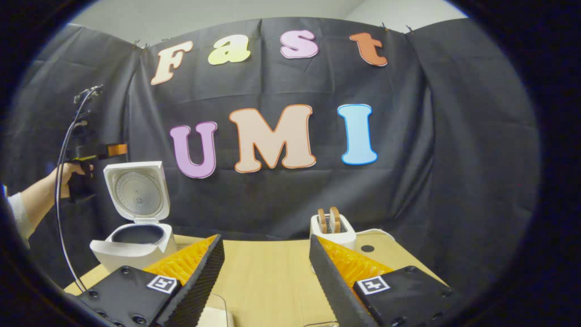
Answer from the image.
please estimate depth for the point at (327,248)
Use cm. 12.2
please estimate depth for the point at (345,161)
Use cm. 74.2
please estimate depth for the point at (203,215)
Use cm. 79.8
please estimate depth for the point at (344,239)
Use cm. 42.3
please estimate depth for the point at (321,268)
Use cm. 10.8
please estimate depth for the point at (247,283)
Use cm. 40.2
